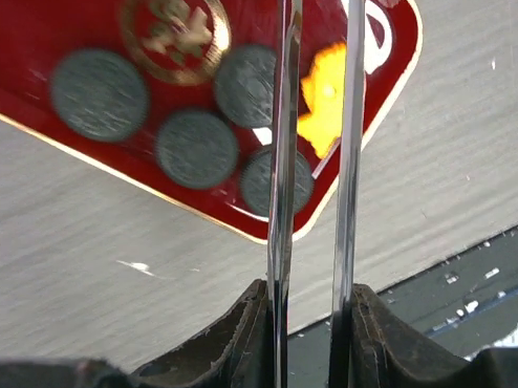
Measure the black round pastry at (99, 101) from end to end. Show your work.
Real span ~ 4.5 cm
Edges: (99, 49), (99, 141)
Span in pixels = 141 - 49 = 92 px
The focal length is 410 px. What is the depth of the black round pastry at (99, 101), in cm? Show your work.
Distance from the camera = focal length * real span / span in pixels = 410 * 4.5 / 92 = 20.1 cm
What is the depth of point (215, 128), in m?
0.23
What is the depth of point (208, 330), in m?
0.10
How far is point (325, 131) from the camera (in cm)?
24.7
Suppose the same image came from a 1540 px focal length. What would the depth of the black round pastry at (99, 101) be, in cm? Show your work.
Distance from the camera = focal length * real span / span in pixels = 1540 * 4.5 / 92 = 75.3 cm
